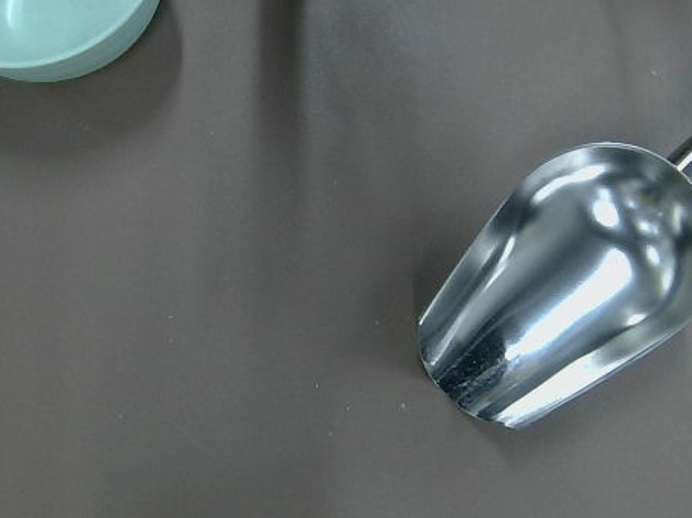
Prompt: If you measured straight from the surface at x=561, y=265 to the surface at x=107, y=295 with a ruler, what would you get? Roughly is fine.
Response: 230 mm

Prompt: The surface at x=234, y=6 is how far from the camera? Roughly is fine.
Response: 396 mm

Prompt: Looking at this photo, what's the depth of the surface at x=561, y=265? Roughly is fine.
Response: 344 mm

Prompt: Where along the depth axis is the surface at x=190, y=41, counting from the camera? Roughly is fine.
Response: 392 mm

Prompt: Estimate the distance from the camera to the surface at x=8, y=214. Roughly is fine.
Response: 373 mm

